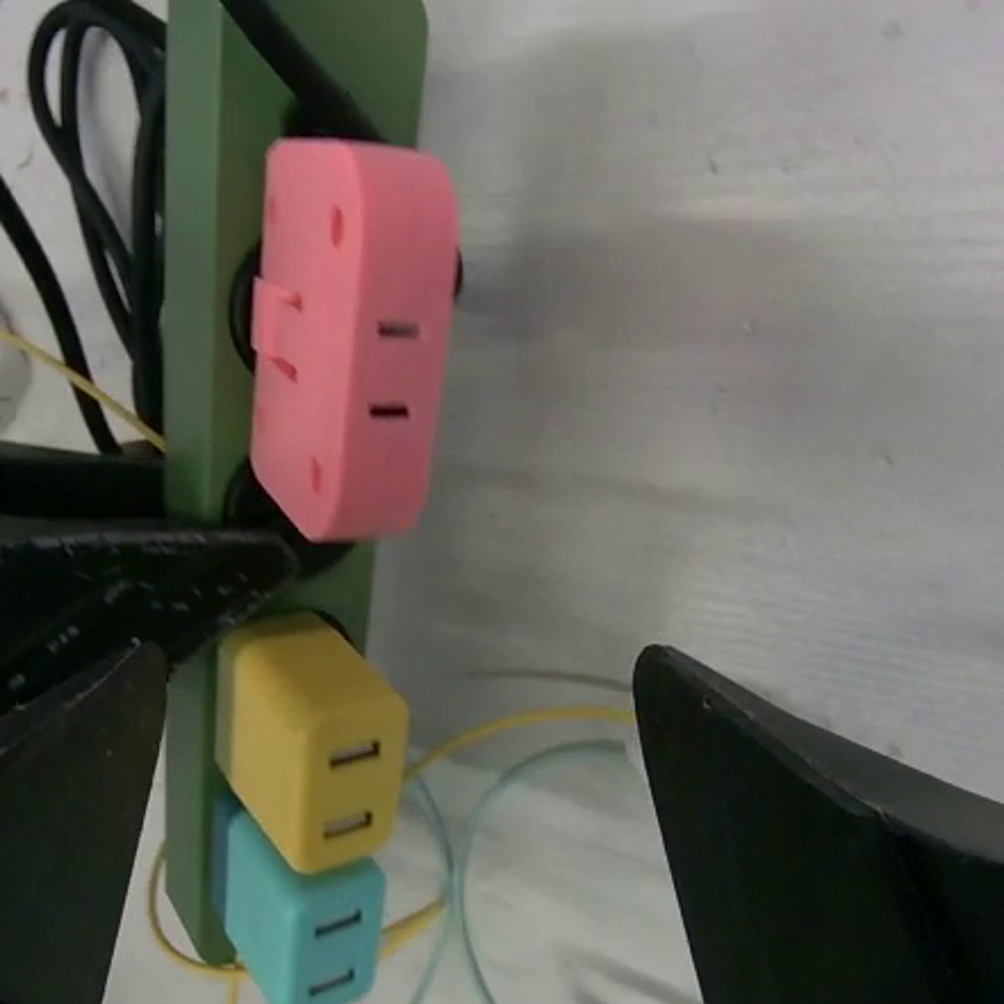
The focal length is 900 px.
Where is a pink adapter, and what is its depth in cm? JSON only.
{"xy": [360, 221], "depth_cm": 13.1}
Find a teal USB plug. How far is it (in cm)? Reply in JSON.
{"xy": [301, 932], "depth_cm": 19.0}
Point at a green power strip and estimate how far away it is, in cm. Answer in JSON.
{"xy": [231, 103], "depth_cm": 16.7}
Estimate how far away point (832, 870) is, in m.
0.083
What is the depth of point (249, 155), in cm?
17.2
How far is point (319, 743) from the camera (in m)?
0.175
